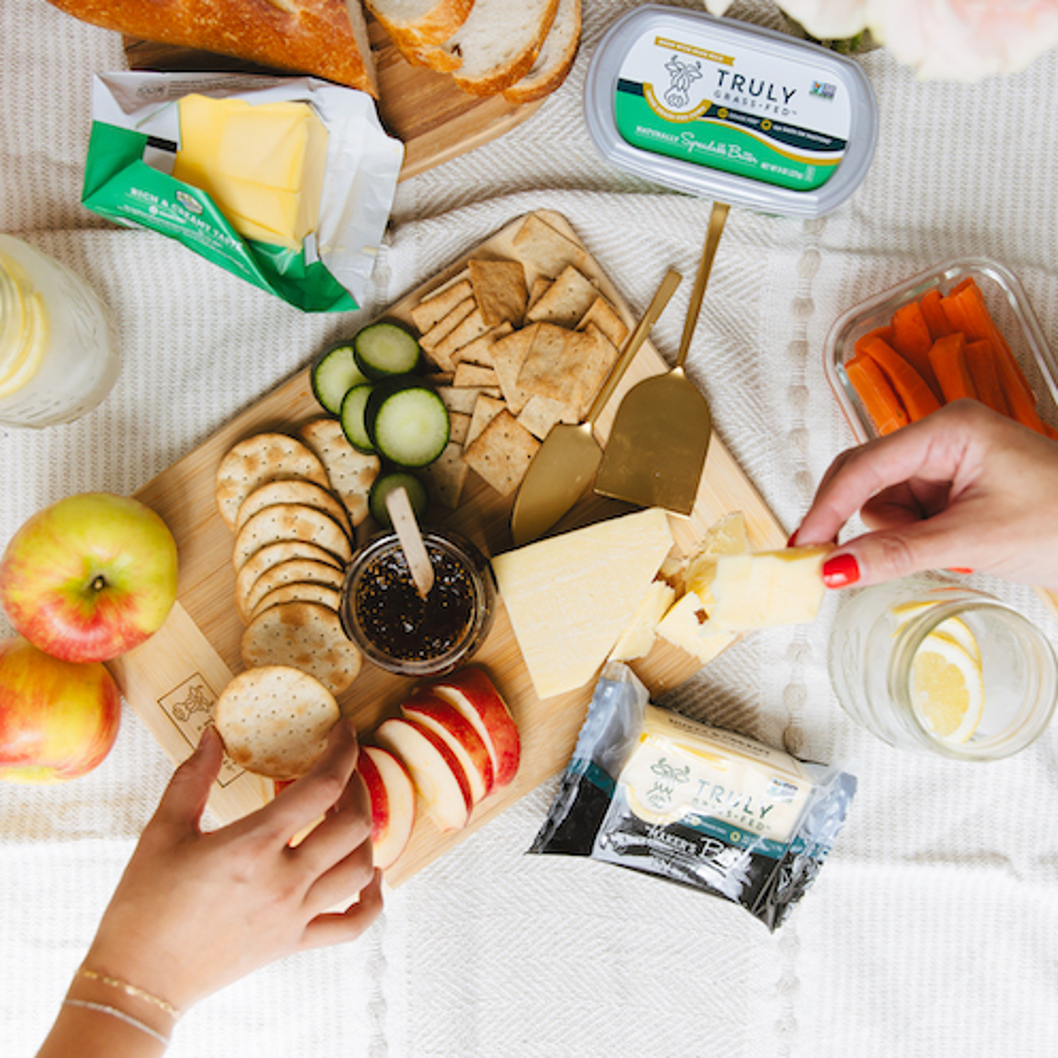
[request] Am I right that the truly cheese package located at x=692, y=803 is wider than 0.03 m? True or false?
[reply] True.
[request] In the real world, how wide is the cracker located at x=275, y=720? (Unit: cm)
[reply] roughly 5.2 cm
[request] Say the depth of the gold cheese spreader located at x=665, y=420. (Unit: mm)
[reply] 539 mm from the camera.
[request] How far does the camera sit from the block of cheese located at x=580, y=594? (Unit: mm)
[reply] The camera is 529 mm from the block of cheese located at x=580, y=594.
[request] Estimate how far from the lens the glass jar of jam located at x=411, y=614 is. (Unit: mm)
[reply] Its depth is about 518 mm.
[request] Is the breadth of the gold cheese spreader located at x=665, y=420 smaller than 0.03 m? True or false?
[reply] False.
